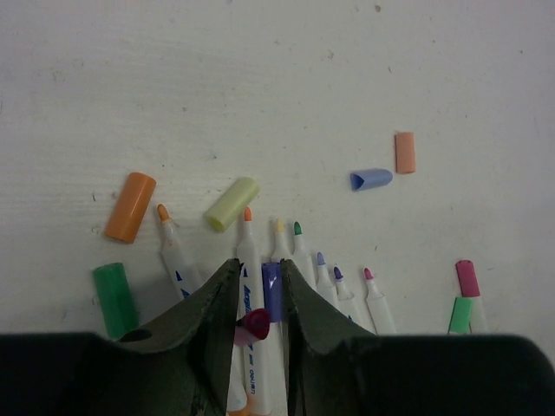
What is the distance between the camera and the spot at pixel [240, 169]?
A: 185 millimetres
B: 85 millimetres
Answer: A: 185 millimetres
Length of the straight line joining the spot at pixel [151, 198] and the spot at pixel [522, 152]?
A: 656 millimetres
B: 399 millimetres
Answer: B: 399 millimetres
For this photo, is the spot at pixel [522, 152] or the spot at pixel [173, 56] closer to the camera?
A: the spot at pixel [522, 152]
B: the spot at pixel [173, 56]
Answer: B: the spot at pixel [173, 56]
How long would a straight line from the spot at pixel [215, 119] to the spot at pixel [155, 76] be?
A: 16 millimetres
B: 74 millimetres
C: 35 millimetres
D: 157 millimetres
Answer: C: 35 millimetres
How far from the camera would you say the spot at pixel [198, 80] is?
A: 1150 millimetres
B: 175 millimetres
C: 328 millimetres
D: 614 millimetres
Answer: B: 175 millimetres
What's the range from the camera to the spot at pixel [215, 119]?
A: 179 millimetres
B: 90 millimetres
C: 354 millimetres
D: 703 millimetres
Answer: A: 179 millimetres
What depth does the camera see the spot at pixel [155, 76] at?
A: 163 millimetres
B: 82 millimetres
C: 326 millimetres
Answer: A: 163 millimetres
